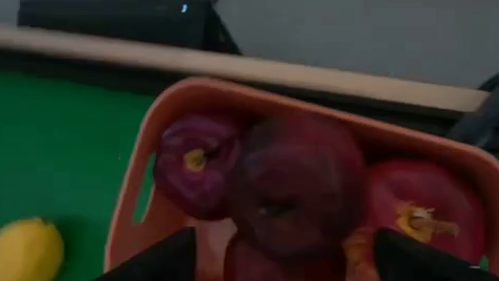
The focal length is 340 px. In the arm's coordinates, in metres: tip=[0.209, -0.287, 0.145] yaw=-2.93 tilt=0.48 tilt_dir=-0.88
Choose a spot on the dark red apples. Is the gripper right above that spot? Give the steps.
Dark red apples: pixel (291, 196)
Spot straight below the gripper: (305, 230)
Gap right in the picture ≈ -0.007 m
Gap up in the picture ≈ 0.016 m
Picture right, in the arm's axes = (cos(yaw), sin(yaw)) = (cos(-2.93), sin(-2.93)) = (-0.978, -0.210)
Picture up, in the arm's axes = (-sin(yaw), cos(yaw)) = (0.210, -0.978)
Move = gap right × picture right + gap up × picture up = -0.007 × (-0.978, -0.210) + 0.016 × (0.210, -0.978) = (0.010, -0.014) m
New position = tip + move = (0.209, -0.287) + (0.010, -0.014) = (0.219, -0.301) m
Distance to move = √(0.010² + (-0.014)²) = 0.017 m
Lined up (within 0.02 m)? 0.017 < 0.02, so yes
